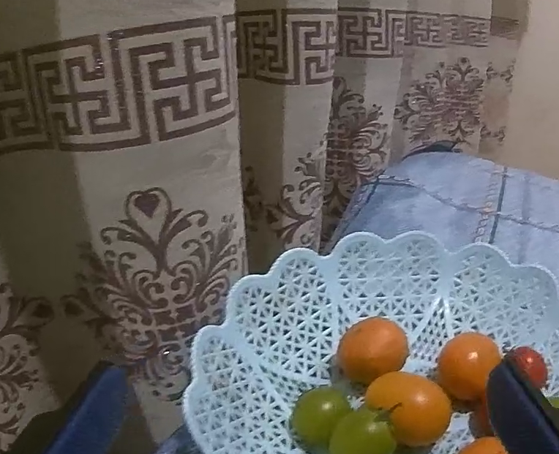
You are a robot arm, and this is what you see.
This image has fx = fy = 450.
* **shallower of the spot at pixel (x=191, y=339) and the spot at pixel (x=47, y=77):** The spot at pixel (x=47, y=77).
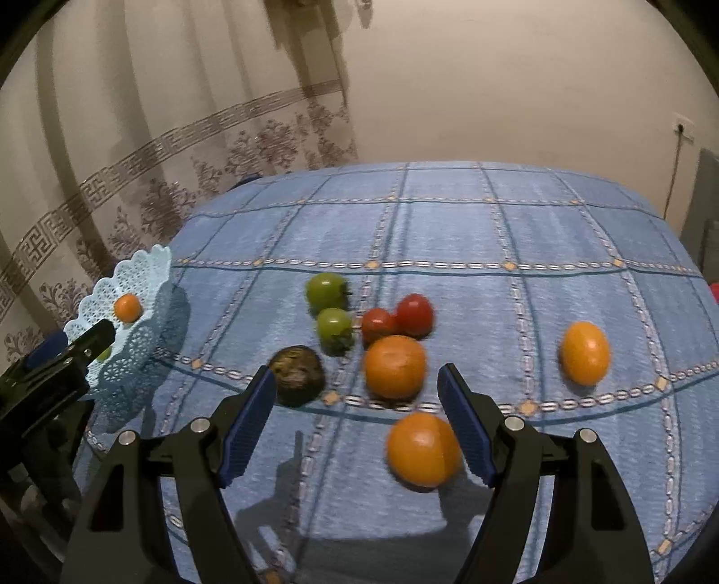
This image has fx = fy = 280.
* **shallower of the spot at pixel (x=491, y=319) and the spot at pixel (x=446, y=452):** The spot at pixel (x=446, y=452).
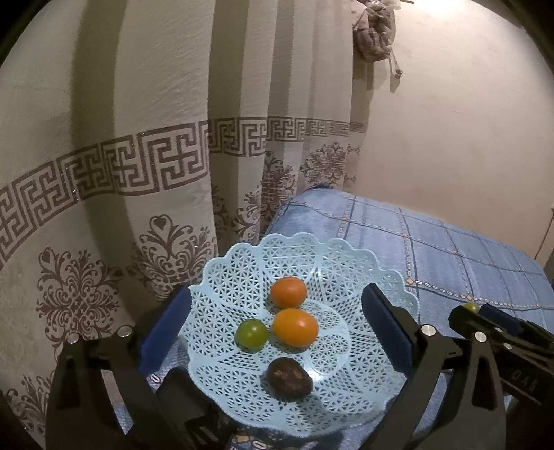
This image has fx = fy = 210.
* **shallower of the spot at pixel (x=294, y=212) and the spot at pixel (x=376, y=268):** The spot at pixel (x=376, y=268).
